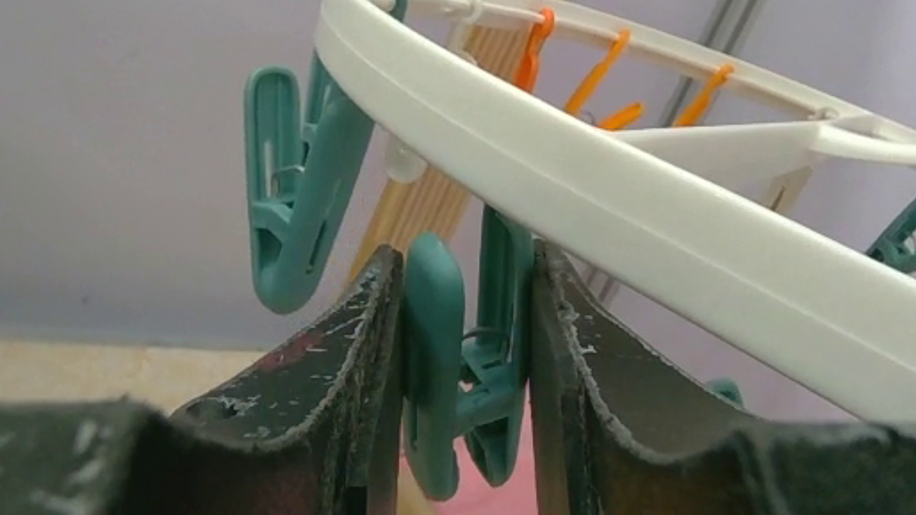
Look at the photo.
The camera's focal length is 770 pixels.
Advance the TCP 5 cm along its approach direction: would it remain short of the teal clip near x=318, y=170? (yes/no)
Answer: No
